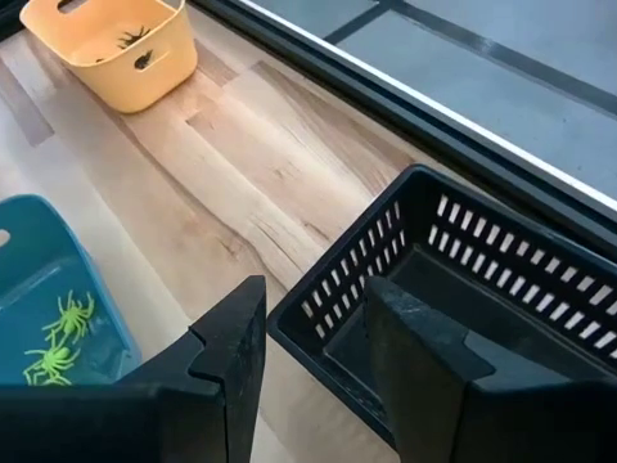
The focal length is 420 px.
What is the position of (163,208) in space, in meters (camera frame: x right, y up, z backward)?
(-0.102, 0.016, -0.288)

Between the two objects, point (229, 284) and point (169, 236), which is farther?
point (169, 236)

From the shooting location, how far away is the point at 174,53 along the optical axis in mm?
326

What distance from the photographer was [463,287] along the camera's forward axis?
0.23 meters

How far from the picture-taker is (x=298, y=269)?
0.821 ft

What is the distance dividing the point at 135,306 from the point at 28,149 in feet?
0.65

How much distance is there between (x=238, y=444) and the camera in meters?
0.07

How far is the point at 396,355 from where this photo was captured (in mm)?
85

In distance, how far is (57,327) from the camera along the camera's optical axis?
0.803 ft

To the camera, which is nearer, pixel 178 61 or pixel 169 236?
pixel 169 236

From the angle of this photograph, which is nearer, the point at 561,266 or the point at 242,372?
the point at 242,372

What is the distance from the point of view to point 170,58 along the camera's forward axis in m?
0.33

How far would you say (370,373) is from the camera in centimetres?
21.1

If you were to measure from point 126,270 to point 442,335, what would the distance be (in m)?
0.24

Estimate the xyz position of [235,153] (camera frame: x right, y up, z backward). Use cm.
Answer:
(-5.4, 5.7, -30.6)

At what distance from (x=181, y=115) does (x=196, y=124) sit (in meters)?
0.02

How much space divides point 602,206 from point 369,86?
0.16 m
